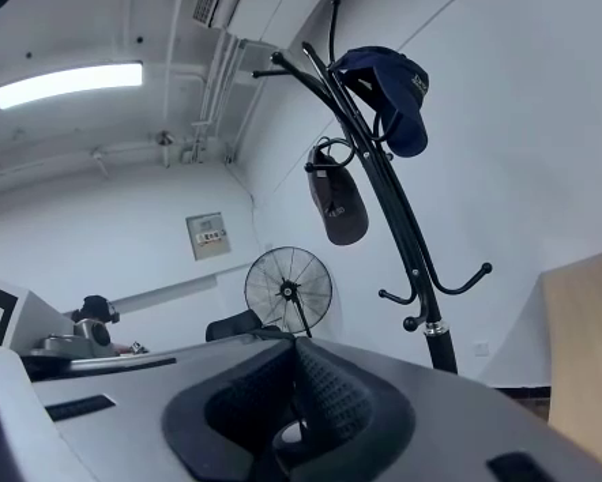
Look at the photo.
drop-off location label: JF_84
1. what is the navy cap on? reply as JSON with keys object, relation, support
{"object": "navy cap", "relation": "on", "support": "black coat rack"}
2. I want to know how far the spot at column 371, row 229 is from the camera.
4.7 ft
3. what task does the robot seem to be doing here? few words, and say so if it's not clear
not clear, maybe handling caps on a rack
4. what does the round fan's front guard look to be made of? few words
metal wire
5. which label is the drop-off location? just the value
JF_84
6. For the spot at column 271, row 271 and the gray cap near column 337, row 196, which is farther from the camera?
the spot at column 271, row 271
